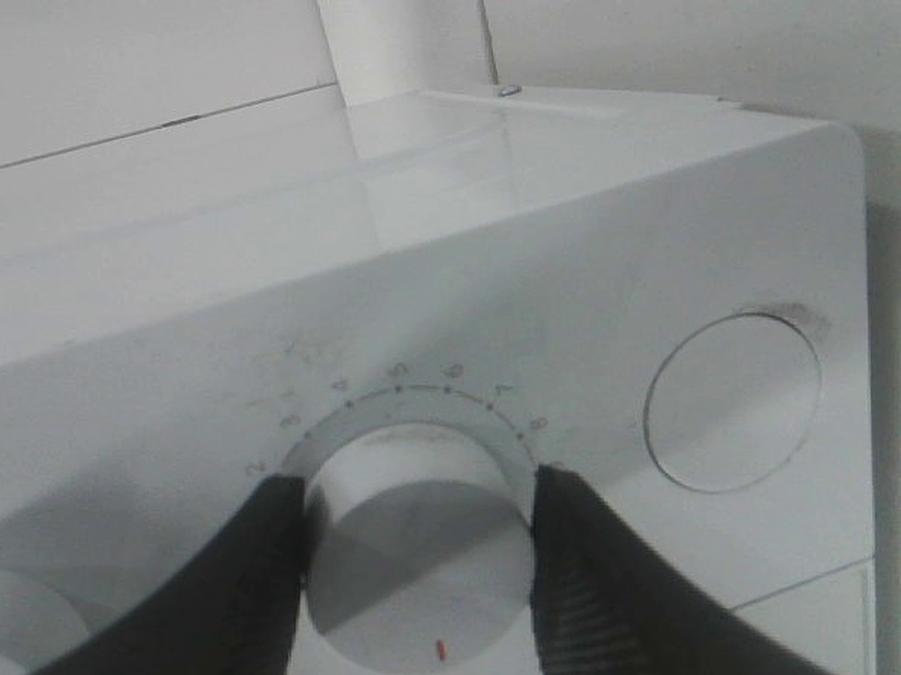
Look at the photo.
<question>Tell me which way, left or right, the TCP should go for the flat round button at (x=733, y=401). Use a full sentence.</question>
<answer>To reach the flat round button at (x=733, y=401), the hand has to go right.</answer>
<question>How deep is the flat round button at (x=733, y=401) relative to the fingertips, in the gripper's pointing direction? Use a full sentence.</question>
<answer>In the gripper's forward direction, the gap from the tips to the flat round button at (x=733, y=401) measures 23 mm.</answer>
